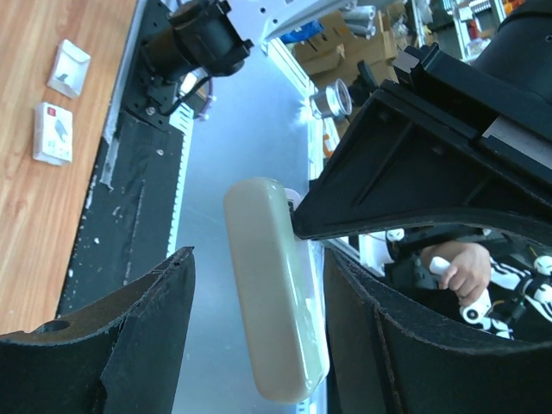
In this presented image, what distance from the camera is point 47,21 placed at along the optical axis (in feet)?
1.269

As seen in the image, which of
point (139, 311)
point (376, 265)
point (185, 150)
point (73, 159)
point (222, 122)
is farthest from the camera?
point (376, 265)

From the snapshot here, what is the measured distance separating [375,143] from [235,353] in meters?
0.452

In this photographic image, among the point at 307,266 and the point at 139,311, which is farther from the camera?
the point at 307,266

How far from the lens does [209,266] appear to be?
0.530m

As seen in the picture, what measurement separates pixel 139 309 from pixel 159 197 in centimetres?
40.7

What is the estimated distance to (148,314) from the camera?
8.5 centimetres

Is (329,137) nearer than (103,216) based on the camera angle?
No

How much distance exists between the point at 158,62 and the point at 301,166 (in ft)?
1.464

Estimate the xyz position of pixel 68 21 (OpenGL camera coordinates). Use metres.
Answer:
(-0.234, 0.210, -0.409)

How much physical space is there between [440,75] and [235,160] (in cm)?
50.5

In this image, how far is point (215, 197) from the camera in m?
0.569

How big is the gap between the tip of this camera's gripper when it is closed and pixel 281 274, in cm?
2.2

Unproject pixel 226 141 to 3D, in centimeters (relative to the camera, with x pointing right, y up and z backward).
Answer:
(-8.4, 10.9, -62.4)

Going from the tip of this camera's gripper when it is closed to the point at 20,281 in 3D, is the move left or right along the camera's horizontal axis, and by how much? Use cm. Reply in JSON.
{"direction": "left", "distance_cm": 22.0}

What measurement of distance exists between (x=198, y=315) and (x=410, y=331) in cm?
45.7

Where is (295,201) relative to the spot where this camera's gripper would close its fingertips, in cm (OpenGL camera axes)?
(1.8, 2.2, -5.4)

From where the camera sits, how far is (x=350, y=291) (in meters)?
0.104

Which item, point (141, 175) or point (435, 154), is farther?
point (141, 175)

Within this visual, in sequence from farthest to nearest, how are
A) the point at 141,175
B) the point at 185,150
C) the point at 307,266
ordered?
the point at 185,150 > the point at 141,175 > the point at 307,266

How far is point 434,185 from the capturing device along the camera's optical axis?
170mm

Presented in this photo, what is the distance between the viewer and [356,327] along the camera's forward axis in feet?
0.319

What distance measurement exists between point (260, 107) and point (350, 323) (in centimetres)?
68.6

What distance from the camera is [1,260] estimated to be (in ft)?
1.013

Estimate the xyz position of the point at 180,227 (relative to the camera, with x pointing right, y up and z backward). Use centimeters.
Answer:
(-12.8, -2.7, -49.6)

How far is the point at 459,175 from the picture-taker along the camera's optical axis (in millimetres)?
165

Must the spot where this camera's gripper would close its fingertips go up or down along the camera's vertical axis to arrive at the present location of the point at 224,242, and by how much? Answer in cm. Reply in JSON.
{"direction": "down", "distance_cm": 3.6}
